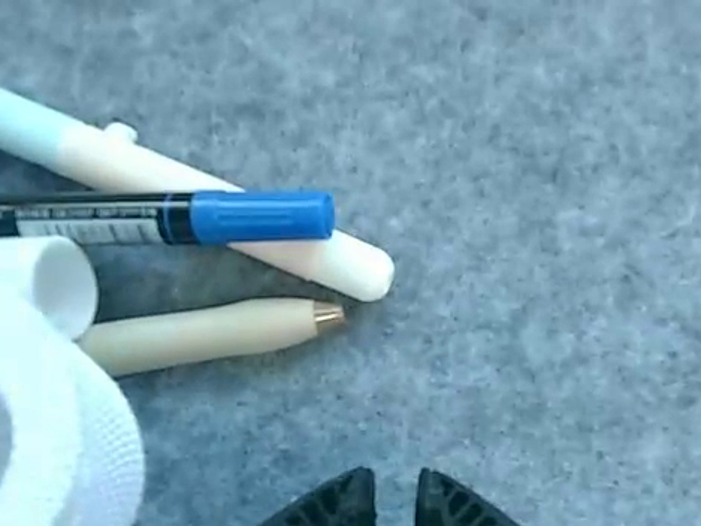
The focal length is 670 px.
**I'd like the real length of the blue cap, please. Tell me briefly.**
About 26 mm.

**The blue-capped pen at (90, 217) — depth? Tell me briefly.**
Estimated at 126 mm.

